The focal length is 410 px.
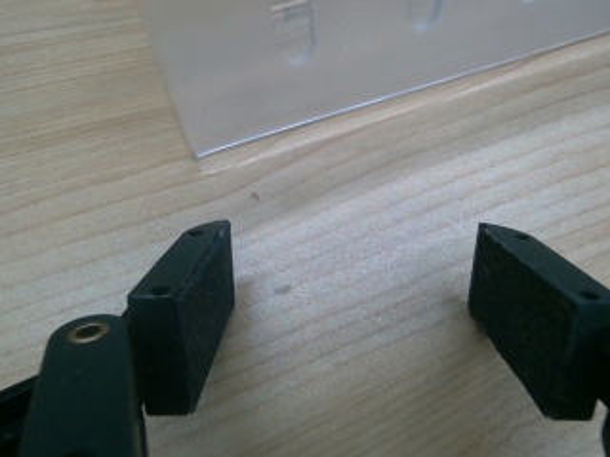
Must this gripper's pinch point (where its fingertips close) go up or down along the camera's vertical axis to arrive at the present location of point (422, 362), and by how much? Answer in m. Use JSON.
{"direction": "down", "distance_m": 0.026}

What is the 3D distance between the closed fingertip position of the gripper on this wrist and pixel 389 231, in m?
0.014

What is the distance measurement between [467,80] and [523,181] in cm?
4.5

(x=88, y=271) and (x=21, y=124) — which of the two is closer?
(x=88, y=271)

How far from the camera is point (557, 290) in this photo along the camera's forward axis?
0.065 metres

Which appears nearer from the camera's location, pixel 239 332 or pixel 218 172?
pixel 239 332

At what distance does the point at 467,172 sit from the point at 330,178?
43mm

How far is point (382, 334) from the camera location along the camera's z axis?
10.2cm

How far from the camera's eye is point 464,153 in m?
0.131

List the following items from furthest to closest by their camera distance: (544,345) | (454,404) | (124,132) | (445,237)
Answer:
(124,132) > (445,237) > (454,404) > (544,345)

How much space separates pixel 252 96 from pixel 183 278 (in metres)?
0.070

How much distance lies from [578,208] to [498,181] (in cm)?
2.4

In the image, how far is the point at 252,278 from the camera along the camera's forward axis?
0.110m

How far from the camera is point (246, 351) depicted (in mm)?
101

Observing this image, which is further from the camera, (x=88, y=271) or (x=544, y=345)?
(x=88, y=271)

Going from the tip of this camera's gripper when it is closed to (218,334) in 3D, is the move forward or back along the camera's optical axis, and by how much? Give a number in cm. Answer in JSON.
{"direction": "back", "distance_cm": 3.1}

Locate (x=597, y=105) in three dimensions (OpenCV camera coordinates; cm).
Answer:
(10.2, -4.3, 14.0)

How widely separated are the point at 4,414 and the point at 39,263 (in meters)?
0.064

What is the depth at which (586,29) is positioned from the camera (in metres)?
0.150

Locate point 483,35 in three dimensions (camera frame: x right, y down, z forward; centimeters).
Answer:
(5.8, -6.3, 13.2)

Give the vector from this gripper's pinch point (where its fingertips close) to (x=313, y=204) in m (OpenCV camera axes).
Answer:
(-0.009, -0.013, 0.010)

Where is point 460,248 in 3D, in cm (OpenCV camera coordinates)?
(4.3, 0.6, 11.4)

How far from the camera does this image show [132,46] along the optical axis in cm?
15.9

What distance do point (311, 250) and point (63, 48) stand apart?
0.421ft

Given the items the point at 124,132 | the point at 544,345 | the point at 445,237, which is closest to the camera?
the point at 544,345

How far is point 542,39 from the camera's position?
0.476 feet

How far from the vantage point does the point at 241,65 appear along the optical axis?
109 millimetres
